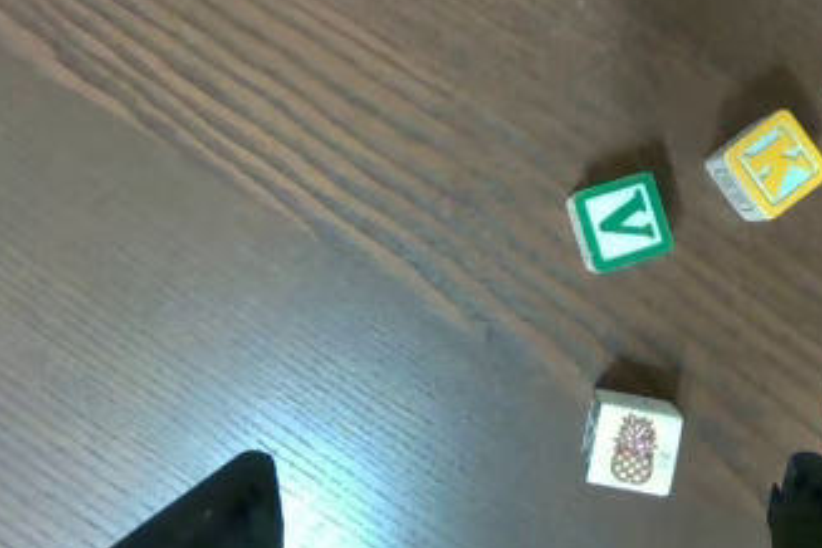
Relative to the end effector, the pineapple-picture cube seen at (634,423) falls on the right.
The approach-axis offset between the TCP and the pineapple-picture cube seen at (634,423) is 15.9 cm.
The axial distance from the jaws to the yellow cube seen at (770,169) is 20.3 cm.
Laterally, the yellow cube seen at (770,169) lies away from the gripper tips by 9.1 cm right.
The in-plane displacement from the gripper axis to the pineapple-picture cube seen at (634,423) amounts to 4.1 cm right and 12.4 cm down.
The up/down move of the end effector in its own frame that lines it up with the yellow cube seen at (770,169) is 4.5 cm down.
